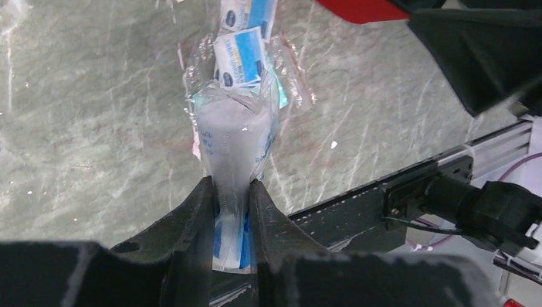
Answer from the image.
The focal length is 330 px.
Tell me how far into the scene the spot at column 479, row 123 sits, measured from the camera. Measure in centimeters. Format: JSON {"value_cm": 57.7}
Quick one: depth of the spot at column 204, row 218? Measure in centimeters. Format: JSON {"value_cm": 9.8}
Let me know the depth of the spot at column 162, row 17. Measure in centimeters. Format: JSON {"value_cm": 28.0}
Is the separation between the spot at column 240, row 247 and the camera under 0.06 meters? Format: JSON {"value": false}
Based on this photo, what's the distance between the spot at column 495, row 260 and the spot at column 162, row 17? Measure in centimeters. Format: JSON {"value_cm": 82.7}
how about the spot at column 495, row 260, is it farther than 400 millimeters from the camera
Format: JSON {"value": true}
